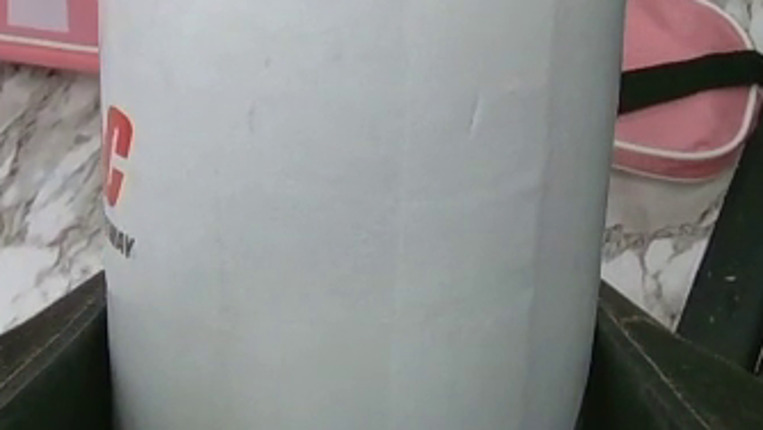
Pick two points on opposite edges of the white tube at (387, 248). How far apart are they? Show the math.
Real size ≈ 5.5 cm
Endpoints: (113, 248), (599, 248)
Apparent size = 599 − 113 = 486 px
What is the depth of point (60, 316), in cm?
11.8
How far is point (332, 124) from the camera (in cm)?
8.4
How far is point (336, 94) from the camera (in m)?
0.083
